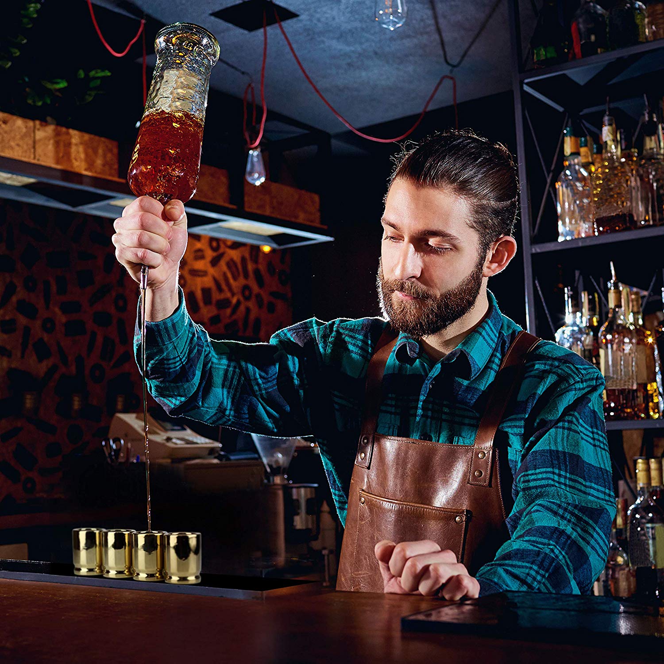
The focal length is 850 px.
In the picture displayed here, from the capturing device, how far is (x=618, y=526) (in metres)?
2.34

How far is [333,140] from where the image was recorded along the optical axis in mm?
6000

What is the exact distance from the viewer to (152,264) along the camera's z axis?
113cm

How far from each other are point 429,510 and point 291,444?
2396 mm

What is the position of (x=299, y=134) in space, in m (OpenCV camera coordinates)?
(-0.22, -1.33, 5.73)

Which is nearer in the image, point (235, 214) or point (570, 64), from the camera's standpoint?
point (570, 64)

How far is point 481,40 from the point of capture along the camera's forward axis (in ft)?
14.2

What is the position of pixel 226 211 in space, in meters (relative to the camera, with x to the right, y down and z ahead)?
(-0.49, -0.56, 3.92)

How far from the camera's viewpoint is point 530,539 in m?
1.16

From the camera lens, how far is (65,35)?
4.18 m

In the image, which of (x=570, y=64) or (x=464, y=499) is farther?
(x=570, y=64)

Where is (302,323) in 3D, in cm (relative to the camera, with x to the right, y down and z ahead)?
(-6, -2, 177)

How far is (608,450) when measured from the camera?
140cm

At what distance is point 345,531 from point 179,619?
0.77 meters

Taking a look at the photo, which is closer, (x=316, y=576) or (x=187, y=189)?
(x=187, y=189)

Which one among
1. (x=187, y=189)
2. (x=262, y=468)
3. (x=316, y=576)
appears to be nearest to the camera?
(x=187, y=189)

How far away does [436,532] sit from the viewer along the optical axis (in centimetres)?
140

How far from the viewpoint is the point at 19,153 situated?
303 cm

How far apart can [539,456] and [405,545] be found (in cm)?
46

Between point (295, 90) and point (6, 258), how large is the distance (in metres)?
1.97

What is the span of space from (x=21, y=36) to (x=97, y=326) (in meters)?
2.53

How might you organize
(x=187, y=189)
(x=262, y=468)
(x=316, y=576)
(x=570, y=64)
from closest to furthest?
(x=187, y=189) → (x=570, y=64) → (x=316, y=576) → (x=262, y=468)

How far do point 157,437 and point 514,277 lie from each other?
257 centimetres
